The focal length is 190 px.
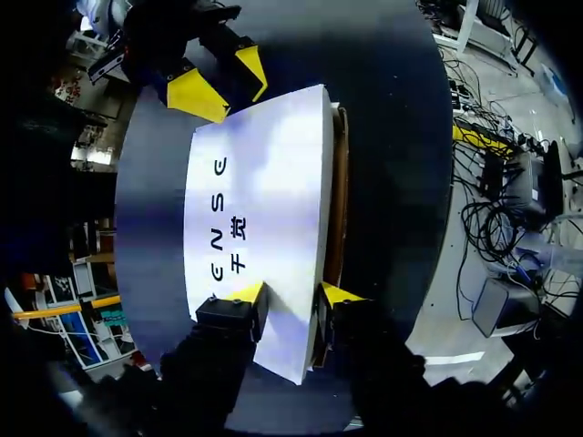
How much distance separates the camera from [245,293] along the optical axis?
3.72 inches

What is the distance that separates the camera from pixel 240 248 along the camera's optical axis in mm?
115

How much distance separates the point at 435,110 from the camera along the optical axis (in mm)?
114

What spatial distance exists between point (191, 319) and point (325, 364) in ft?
0.638

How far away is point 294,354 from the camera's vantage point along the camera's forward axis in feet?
0.321

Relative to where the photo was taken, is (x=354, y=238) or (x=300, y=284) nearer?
(x=300, y=284)

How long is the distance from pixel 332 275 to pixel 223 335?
2.97 inches

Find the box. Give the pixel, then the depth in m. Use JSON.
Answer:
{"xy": [263, 209], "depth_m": 0.106}

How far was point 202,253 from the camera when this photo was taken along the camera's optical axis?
134 millimetres

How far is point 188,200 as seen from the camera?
0.146 meters

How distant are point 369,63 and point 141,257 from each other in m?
0.458

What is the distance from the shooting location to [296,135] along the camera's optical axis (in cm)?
9.5

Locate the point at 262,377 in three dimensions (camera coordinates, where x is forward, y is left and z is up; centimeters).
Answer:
(17.6, 3.8, -20.7)

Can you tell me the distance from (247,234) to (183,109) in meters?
0.087

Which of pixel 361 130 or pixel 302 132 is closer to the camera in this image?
pixel 302 132

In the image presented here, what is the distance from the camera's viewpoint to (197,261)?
139mm

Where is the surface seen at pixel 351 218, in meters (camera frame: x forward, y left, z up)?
(0.144, -0.045, -0.004)
